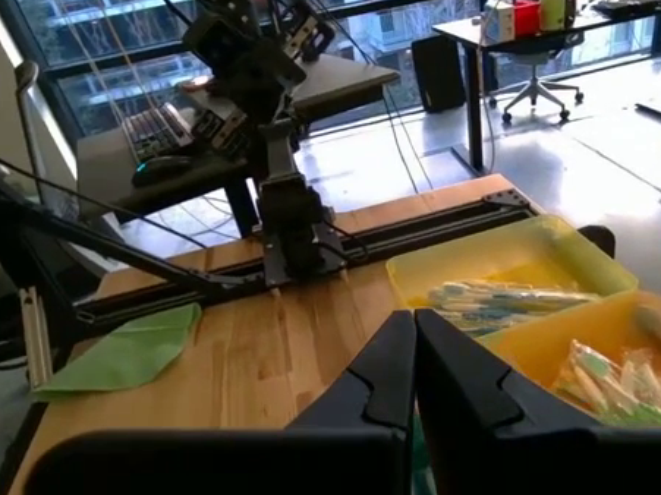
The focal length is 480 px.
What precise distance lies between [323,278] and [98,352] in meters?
0.326

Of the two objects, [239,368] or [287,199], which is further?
[287,199]

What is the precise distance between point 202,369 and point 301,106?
0.696 meters

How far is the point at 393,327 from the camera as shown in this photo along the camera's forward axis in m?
0.093

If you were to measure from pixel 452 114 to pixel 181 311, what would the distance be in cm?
338.8

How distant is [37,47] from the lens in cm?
330.3

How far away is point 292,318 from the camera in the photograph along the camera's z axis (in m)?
0.679

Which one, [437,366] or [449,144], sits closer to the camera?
[437,366]

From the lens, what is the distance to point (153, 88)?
351.6 centimetres

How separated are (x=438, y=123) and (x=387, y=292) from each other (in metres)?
3.171

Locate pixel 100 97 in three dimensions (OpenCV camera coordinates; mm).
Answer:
(-1631, -1073, 3525)

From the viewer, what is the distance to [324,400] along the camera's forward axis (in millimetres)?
65

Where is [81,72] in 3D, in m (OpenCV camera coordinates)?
(-1.723, -1.219, 3.444)

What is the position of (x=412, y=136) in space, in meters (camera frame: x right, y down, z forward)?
(0.613, -0.818, 3.468)

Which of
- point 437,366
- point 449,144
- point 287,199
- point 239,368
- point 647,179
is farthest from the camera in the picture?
point 449,144

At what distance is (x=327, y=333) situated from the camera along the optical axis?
636 mm

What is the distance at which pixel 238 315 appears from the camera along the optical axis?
0.708 meters

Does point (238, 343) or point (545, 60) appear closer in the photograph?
point (238, 343)

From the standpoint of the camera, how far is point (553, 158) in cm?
278.1

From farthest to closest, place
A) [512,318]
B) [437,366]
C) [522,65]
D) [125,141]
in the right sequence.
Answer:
1. [522,65]
2. [125,141]
3. [512,318]
4. [437,366]

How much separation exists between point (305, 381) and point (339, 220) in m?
0.380

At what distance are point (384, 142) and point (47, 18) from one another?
93.86 inches

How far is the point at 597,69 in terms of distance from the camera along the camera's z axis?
3764mm
